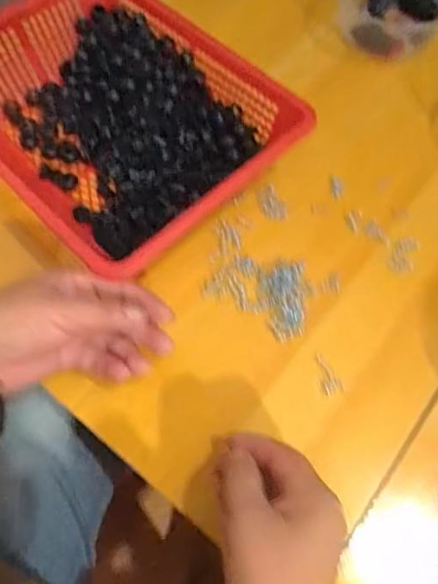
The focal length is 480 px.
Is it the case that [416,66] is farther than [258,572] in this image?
Yes

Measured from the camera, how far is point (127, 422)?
35.9 centimetres

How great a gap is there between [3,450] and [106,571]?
0.16 meters

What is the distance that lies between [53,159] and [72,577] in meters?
0.38

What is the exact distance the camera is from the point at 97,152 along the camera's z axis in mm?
460

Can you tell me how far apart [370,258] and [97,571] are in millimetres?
375

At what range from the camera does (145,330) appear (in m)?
0.34

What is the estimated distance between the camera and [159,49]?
456mm

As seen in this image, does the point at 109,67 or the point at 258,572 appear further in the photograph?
the point at 109,67

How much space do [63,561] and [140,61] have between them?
45.9 cm

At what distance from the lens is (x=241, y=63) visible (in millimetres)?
428

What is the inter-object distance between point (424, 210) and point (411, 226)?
2.2cm

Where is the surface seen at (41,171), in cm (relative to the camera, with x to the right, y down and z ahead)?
(-16.6, -11.2, 45.0)

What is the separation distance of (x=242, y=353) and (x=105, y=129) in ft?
0.83

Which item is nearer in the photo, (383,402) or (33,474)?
(383,402)

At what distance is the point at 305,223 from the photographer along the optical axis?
432 millimetres

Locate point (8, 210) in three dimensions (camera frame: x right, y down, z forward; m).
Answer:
(-0.191, -0.073, 0.436)

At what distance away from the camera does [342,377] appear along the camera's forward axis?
0.38 metres

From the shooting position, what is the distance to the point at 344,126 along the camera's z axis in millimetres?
469

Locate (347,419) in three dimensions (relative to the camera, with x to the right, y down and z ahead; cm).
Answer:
(9.5, 9.4, 36.0)

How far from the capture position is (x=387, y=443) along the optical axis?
351 mm

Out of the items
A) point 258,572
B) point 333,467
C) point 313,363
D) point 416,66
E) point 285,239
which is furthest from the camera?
point 416,66

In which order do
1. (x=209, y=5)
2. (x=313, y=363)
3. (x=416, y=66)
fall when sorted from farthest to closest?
1. (x=209, y=5)
2. (x=416, y=66)
3. (x=313, y=363)
